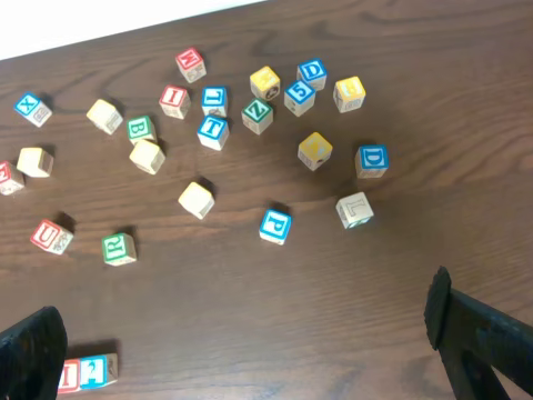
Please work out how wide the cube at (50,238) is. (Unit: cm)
4.1 cm
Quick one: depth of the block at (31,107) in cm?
50.3 cm
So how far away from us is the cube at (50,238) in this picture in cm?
43.7 cm
